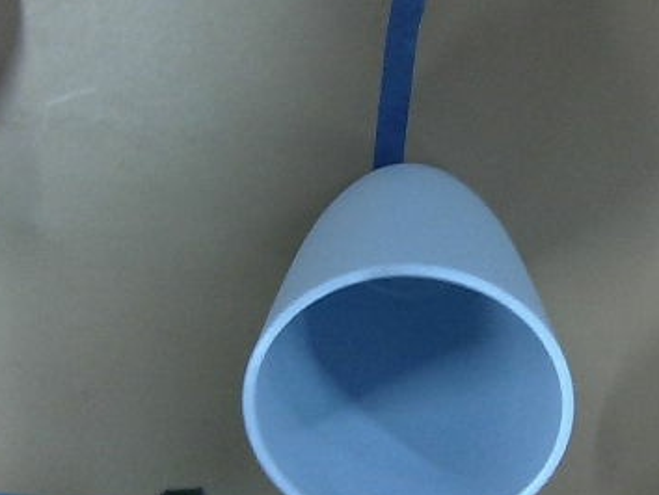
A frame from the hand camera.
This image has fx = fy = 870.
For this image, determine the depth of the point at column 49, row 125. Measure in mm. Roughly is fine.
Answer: 309
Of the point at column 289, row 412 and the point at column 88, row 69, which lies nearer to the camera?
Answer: point at column 289, row 412
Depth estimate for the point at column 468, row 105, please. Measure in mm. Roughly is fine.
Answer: 291
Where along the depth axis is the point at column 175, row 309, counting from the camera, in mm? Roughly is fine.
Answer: 340
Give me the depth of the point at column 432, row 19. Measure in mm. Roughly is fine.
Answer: 278
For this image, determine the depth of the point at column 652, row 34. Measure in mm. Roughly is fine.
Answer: 273
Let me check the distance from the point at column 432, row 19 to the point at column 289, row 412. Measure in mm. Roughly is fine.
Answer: 131
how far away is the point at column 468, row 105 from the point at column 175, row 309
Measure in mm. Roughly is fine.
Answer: 136
